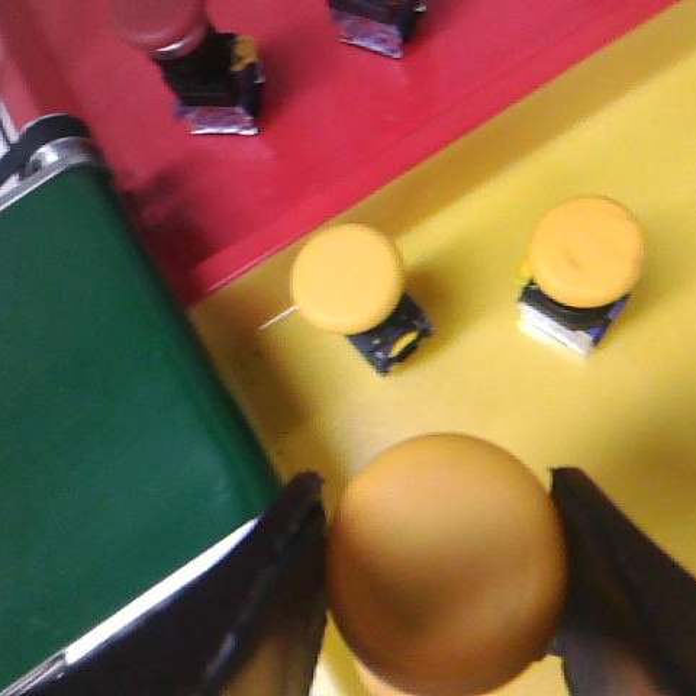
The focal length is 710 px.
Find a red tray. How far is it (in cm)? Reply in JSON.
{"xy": [409, 100], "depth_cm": 33.3}
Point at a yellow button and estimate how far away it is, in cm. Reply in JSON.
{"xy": [448, 566], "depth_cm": 9.6}
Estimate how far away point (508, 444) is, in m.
0.289
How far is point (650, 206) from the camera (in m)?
0.309
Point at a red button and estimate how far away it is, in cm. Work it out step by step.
Position in the image: (173, 22)
Opposite edges: (118, 28), (206, 28)
Apparent size = 206 - 118 = 88 px
True size ≈ 3.2 cm
Distance from the camera = focal length * true size / apparent size = 710 * 3.2 / 88 = 25.8 cm
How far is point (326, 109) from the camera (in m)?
0.336
